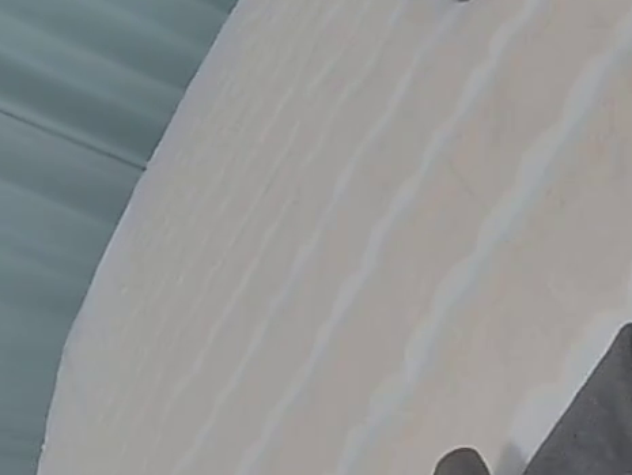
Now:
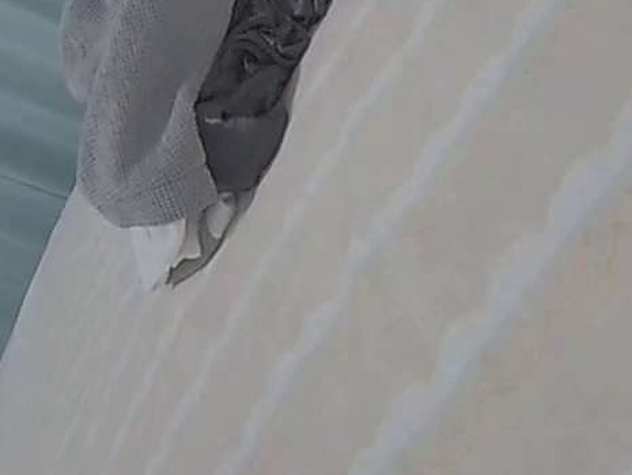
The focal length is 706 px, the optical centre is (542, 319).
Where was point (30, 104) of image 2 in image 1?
[107, 63]
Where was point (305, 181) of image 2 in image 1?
out of view
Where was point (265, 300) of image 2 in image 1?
out of view
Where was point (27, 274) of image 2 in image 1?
[93, 256]
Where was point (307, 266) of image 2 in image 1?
out of view
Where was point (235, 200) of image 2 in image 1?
out of view
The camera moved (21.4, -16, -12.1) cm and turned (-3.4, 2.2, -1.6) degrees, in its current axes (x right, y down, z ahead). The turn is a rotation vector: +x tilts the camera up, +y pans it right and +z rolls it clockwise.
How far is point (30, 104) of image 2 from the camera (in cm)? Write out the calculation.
In image 1: (107, 63)
Lens distortion: too large to triangulate
Depth ≈ 138.9 cm
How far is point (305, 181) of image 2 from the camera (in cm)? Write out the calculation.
In image 1: out of view, so can't triangulate
Depth ≈ 32.6 cm
